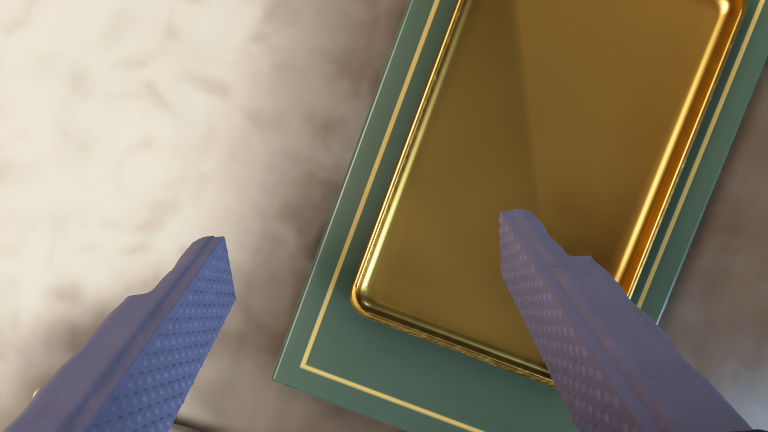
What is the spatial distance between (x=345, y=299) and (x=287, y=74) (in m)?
0.102

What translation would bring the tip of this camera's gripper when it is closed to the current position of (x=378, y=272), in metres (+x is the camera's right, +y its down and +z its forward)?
(0.004, 0.011, 0.052)

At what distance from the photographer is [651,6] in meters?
0.250

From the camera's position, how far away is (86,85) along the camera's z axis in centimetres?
27.0

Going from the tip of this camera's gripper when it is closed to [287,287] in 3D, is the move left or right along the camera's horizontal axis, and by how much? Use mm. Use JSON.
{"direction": "left", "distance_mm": 37}

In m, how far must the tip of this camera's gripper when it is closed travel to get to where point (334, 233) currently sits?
0.057

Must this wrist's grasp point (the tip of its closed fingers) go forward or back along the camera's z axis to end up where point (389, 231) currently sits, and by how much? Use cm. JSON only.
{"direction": "forward", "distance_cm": 5.1}

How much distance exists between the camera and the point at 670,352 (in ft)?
0.371

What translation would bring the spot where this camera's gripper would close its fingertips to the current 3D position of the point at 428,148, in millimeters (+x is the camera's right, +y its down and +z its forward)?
(25, -42, 48)

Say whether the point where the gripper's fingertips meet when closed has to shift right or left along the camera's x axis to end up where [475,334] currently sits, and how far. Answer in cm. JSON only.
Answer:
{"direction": "right", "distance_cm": 4.6}

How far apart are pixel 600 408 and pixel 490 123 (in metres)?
0.160

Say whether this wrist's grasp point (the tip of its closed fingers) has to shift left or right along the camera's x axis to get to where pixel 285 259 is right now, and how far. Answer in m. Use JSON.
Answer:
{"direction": "left", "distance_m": 0.038}

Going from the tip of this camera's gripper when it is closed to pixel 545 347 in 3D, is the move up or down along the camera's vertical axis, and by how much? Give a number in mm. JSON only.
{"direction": "down", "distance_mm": 19}

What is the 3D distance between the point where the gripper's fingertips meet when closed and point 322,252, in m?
0.059

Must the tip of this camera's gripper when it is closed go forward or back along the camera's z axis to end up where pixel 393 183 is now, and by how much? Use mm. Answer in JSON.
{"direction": "forward", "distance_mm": 40}

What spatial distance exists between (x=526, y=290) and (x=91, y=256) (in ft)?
0.663

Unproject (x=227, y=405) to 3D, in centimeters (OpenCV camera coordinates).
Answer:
(-7.2, 8.7, 27.7)

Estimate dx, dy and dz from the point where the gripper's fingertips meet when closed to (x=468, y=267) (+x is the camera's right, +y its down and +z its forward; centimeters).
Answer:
(4.3, 0.8, 5.1)

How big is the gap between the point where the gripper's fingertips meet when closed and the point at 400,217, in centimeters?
5.4

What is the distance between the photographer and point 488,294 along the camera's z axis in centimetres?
25.9
